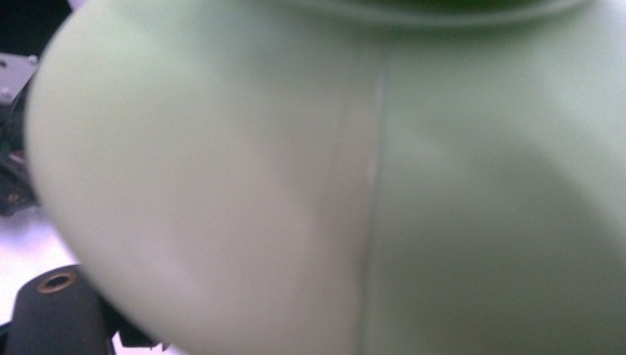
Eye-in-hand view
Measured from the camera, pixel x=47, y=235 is 0.281 metres away.
